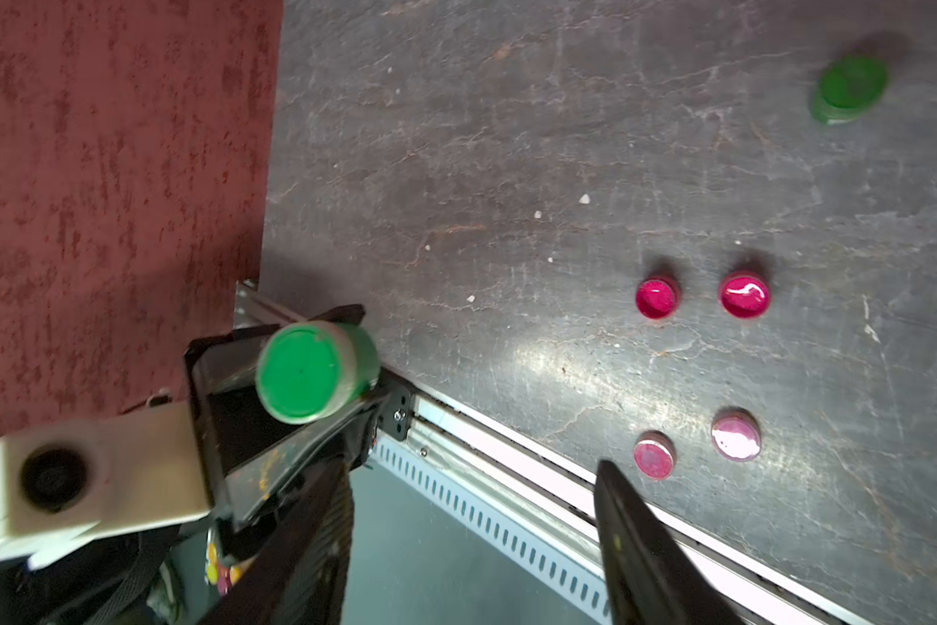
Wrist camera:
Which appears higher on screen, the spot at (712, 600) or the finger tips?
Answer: The finger tips are higher in the frame.
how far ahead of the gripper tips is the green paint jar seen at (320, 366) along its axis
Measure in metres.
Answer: The green paint jar seen at (320, 366): 0.049 m.
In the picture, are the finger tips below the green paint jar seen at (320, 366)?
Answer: Yes.
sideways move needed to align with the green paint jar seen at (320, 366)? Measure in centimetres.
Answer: From here, 5.6 cm left.
